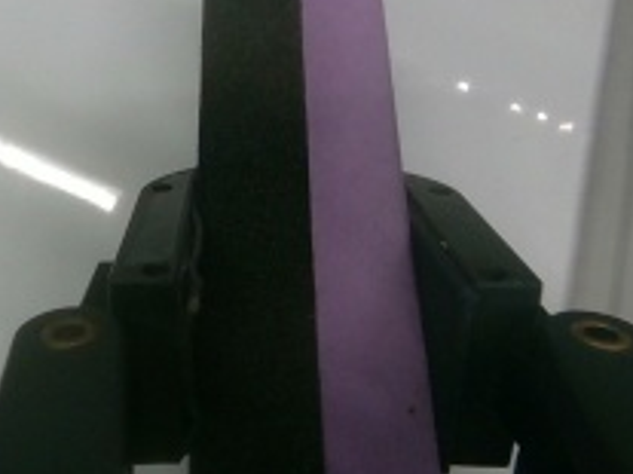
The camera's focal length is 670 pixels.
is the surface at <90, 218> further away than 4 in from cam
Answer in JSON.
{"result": true}
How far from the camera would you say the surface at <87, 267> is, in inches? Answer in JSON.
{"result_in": 5.6}
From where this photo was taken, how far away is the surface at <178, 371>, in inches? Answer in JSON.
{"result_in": 2.9}
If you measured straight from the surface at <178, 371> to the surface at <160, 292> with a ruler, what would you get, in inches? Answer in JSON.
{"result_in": 0.4}
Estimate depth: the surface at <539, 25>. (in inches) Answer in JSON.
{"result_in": 8.0}
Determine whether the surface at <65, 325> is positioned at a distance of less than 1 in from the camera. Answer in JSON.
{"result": false}
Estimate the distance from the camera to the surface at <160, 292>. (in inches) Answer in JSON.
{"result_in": 2.8}
